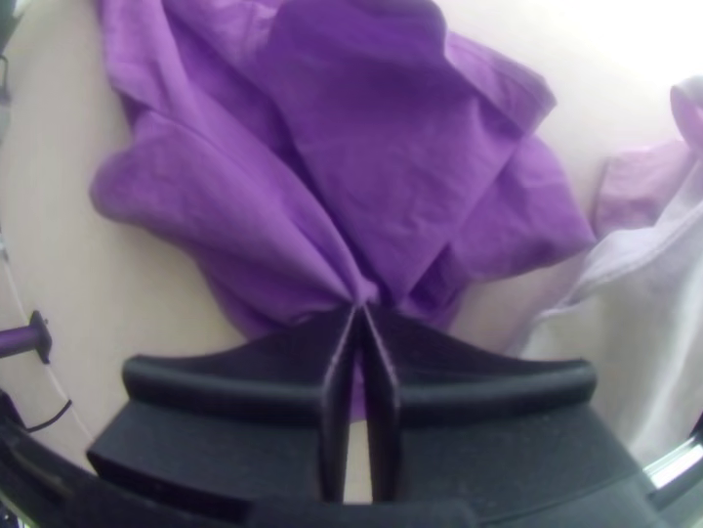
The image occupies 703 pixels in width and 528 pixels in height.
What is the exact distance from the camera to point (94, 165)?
0.21m

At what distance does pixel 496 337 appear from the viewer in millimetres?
176

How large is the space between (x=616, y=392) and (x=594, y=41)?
21.9 centimetres

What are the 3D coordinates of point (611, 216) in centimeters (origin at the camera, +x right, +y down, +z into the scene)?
(14.1, -2.1, 14.1)

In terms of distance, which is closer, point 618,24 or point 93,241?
point 618,24

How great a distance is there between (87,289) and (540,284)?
34.2 centimetres

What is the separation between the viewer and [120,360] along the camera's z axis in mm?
224

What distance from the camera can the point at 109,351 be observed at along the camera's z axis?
22.6cm

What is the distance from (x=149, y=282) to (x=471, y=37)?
0.27 meters

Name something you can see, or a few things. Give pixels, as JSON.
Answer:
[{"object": "shirt", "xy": [370, 148]}]

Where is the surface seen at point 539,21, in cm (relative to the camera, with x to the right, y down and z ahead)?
(12.5, -15.7, 15.2)

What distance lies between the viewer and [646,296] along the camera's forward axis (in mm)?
85

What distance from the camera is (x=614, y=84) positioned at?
14.8 cm

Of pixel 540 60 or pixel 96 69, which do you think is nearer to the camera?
pixel 540 60

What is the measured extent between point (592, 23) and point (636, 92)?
59 mm

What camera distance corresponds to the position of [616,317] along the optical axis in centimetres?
10.2

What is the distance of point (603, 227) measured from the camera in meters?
0.15

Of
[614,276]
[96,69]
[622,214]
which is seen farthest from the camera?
[96,69]
